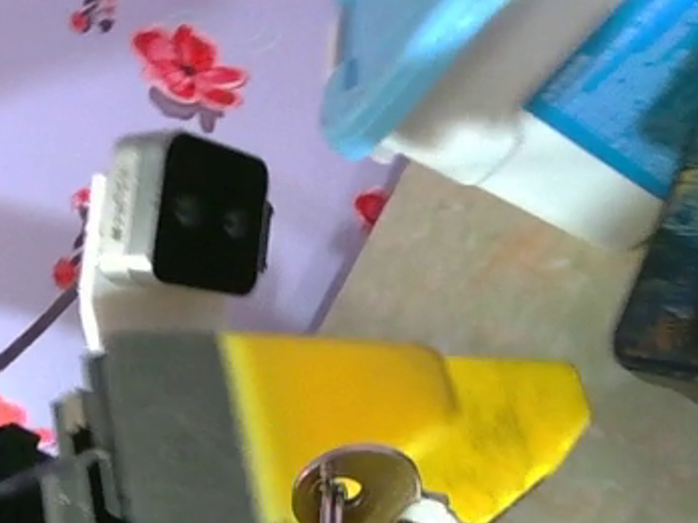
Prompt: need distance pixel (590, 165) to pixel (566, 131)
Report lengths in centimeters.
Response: It's about 2.5cm.

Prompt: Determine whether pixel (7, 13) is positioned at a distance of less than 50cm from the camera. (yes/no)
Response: no

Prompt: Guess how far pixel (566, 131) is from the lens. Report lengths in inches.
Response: 14.7in or so.

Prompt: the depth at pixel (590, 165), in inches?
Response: That's 15.2in.

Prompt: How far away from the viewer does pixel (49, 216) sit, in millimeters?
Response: Looks like 737mm.

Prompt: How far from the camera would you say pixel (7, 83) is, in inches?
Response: That's 28.0in.

